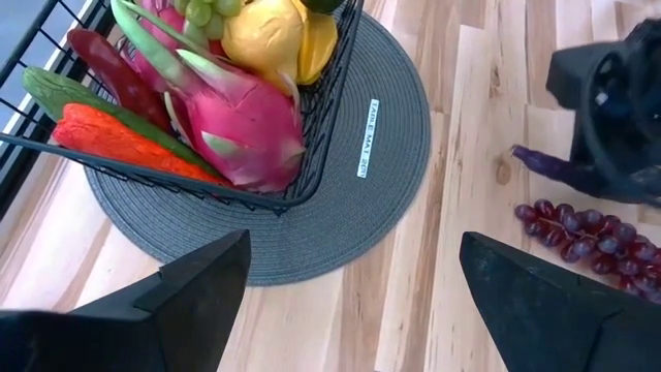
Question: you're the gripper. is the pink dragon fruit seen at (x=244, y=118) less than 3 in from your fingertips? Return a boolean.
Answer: false

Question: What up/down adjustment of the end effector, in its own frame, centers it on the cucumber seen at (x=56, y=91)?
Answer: up by 1.6 in

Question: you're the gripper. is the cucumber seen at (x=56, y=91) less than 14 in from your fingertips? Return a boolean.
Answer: true

